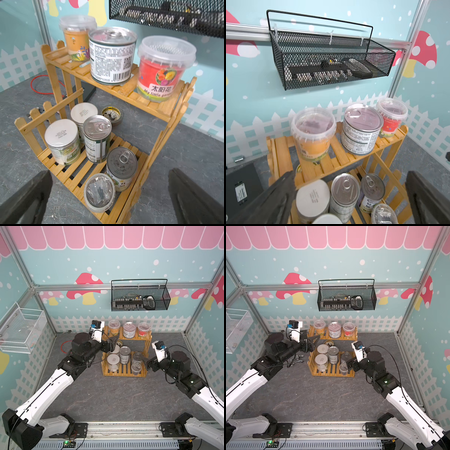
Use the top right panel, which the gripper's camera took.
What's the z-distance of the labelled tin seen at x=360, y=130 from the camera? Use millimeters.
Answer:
207 mm
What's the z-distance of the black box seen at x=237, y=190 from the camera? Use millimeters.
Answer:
376 mm
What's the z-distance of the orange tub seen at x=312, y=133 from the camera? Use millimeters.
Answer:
189 mm
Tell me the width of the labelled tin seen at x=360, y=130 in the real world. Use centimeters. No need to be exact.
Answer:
7 cm
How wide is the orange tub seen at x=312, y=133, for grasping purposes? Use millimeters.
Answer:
63 mm
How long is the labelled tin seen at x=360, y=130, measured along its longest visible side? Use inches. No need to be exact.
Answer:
4 in
